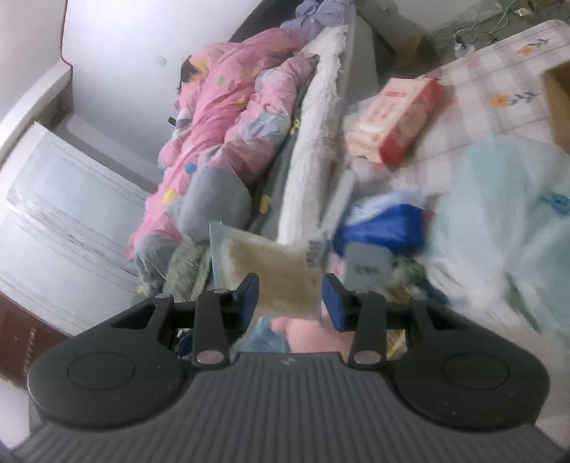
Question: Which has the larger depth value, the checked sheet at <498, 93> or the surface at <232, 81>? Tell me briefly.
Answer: The surface at <232, 81> is deeper.

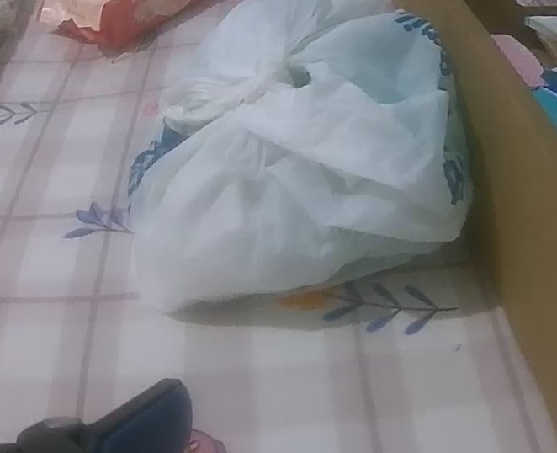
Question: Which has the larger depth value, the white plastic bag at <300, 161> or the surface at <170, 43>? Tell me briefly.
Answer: The surface at <170, 43> is deeper.

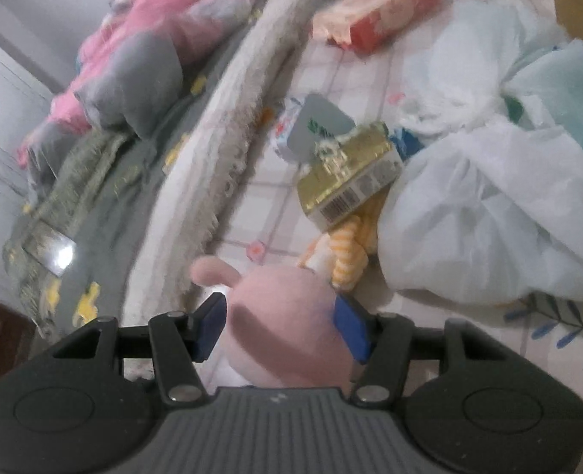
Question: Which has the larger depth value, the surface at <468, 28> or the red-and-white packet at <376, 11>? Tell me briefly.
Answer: The red-and-white packet at <376, 11> is deeper.

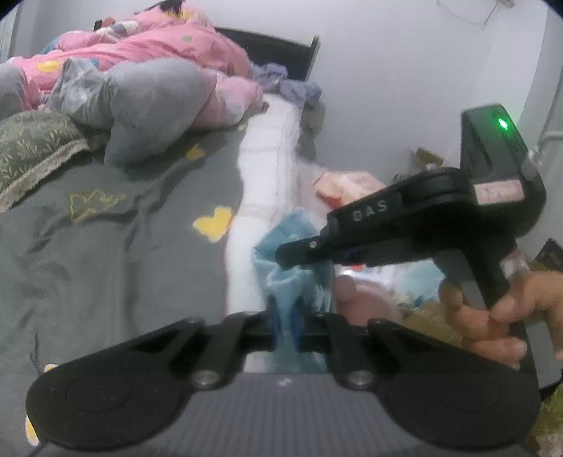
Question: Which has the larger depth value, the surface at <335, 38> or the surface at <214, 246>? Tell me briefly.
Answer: The surface at <335, 38> is deeper.

